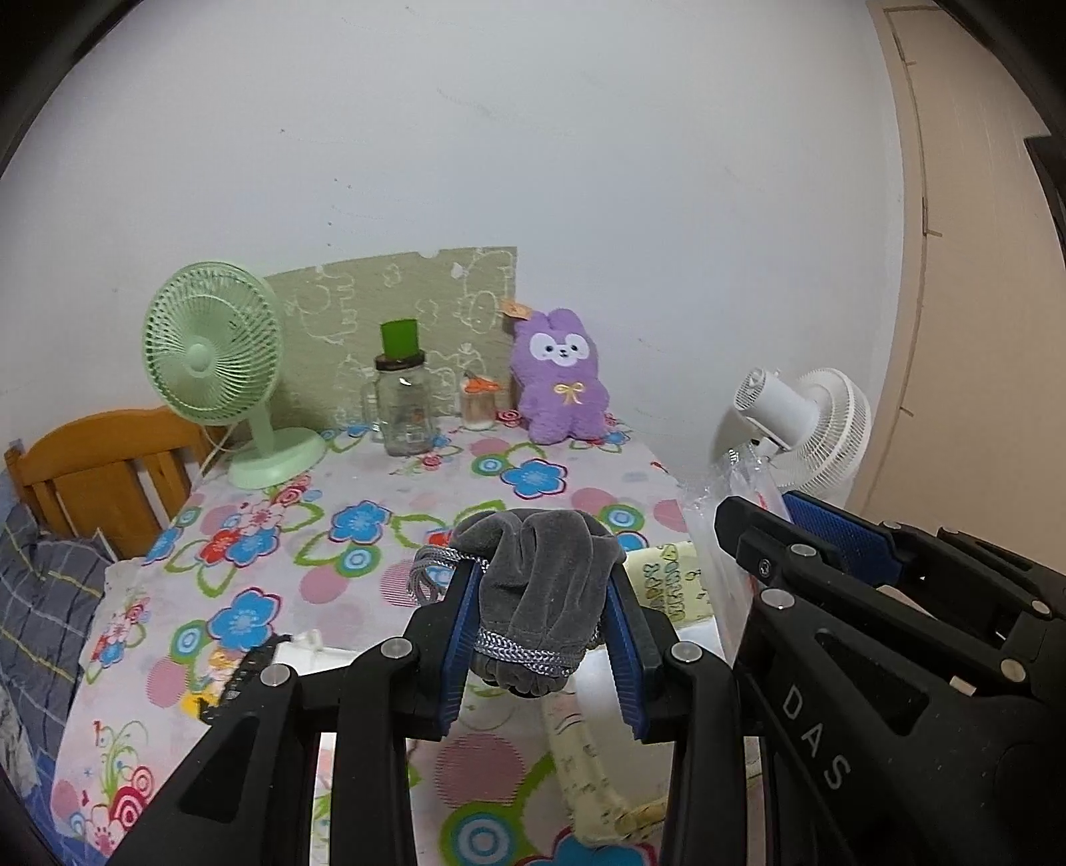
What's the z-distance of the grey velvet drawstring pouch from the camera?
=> 10.9 cm
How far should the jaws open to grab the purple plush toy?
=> 11.6 cm
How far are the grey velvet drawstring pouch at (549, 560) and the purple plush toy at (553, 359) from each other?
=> 50.4 cm
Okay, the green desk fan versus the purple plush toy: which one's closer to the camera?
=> The green desk fan
